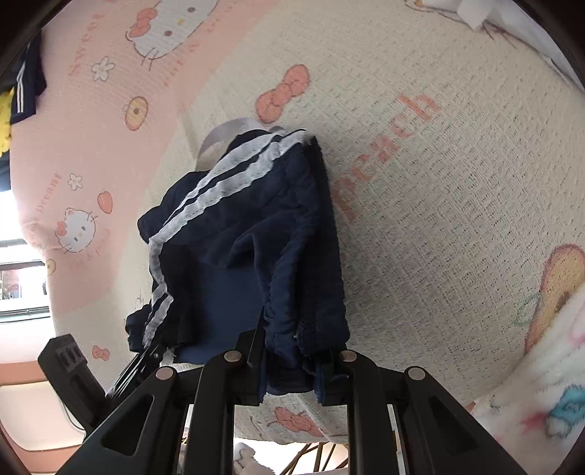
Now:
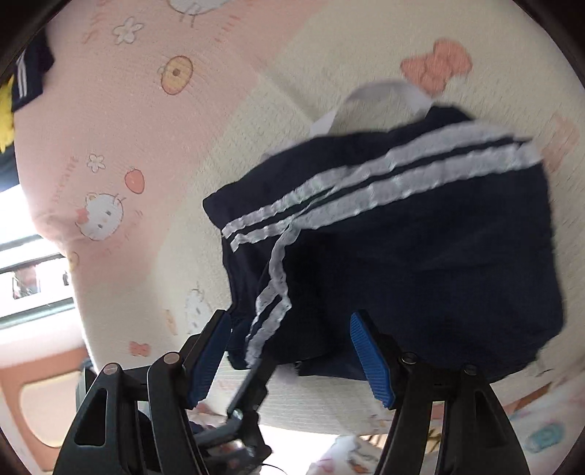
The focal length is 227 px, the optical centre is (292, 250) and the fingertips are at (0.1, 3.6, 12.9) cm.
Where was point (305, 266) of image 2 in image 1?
[183, 269]
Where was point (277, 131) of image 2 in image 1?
[181, 169]
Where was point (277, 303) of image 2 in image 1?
[165, 298]
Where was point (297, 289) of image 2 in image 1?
[174, 287]
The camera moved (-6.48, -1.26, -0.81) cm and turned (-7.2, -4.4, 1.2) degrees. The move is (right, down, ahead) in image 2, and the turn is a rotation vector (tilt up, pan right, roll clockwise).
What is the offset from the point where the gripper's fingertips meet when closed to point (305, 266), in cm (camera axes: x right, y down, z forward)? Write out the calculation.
In image 1: (183, 269)
Lens distortion: small
Corrected for the turn = (183, 269) rotated by (7.2, 4.4, -1.2) degrees = (204, 242)
Shift in x = 204 − 305 = -101 px
Pixels from centre = 204 − 292 = -88 px
Depth = (focal length × move right − pixels from centre × move ahead) / shift = (227 × (-6.48) − (-88) × (-0.81)) / (-101) = (-1470.96 − 71.28) / (-101) = -1542.24 / (-101) = 15.3 cm
Right of the camera = (x − centre x) × depth / focal length = (305 − 292) × 15.3 / 227 = 0.9 cm
Down from the camera = (y − centre y) × depth / focal length = (266 − 250) × 15.3 / 227 = 1.1 cm
Offset = (right, down, depth) − fingertips = (0.9, 1.1, 15.3) − (0.1, 3.6, 12.9) = (0.8, -2.5, 2.4) cm
Between the fingers? no
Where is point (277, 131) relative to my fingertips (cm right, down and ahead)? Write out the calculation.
In image 1: (181, 169)
Lens distortion: too large to triangulate
Depth by eye ≈ 17.8 cm
Right of the camera ≈ -1.3 cm
Down from the camera ≈ -10.4 cm
Offset = (right, down, depth) − fingertips = (-1.3, -10.4, 17.8) − (0.1, 3.6, 12.9) = (-1.4, -14.0, 4.9) cm
Between the fingers? no
